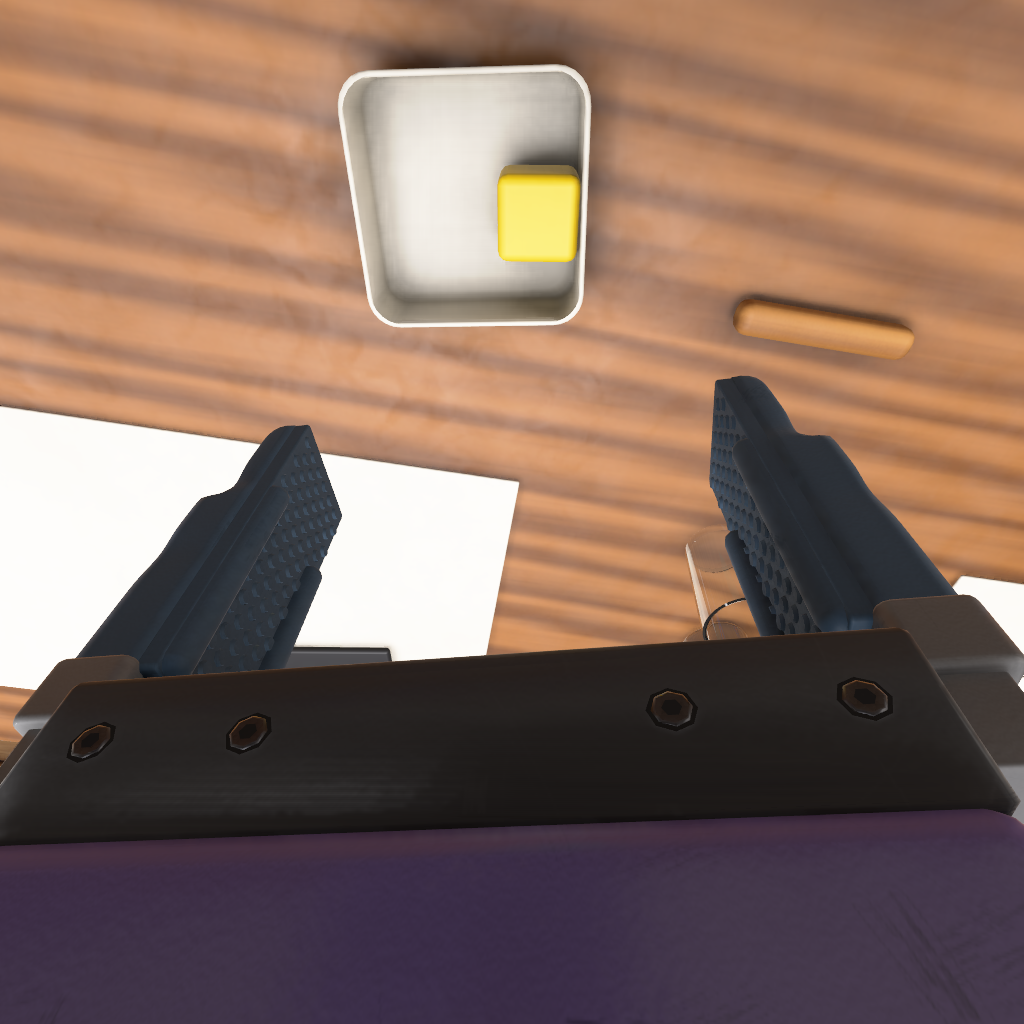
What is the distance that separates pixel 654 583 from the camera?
0.57m

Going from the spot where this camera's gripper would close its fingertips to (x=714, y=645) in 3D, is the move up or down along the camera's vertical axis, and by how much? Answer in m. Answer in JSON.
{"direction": "down", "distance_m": 0.029}

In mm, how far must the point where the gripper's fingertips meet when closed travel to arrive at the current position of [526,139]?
293

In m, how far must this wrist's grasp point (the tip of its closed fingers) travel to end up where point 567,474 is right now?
0.35

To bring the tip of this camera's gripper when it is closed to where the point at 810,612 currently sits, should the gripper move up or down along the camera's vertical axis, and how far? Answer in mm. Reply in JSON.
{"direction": "down", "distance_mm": 28}

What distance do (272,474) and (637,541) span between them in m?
0.44

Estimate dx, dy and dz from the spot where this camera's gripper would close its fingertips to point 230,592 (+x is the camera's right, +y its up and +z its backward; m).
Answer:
(-0.048, -0.028, 0.048)

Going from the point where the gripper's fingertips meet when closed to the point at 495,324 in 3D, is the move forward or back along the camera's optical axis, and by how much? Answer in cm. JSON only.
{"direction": "forward", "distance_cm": 22.8}

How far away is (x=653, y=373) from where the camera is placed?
17.67 inches

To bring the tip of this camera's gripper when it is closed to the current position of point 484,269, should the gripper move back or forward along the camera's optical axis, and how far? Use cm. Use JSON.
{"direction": "forward", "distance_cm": 25.4}

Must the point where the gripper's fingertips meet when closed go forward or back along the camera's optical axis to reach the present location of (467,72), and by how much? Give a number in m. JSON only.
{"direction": "forward", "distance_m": 0.154}

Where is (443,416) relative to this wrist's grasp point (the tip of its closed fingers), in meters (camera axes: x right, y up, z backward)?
(-0.053, 0.059, -0.322)

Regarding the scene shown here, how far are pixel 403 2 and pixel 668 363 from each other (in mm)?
263

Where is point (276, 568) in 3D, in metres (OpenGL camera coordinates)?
(-0.048, -0.012, -0.127)

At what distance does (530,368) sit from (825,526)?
14.70 inches

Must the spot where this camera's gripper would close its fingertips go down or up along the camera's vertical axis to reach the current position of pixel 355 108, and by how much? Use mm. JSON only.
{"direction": "up", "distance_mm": 206}

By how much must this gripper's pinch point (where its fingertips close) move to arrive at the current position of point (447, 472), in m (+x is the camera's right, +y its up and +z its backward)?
(-0.052, 0.017, -0.347)

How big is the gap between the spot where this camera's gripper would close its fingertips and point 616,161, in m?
0.30

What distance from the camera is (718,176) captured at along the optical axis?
0.37 meters

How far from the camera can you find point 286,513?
133 mm
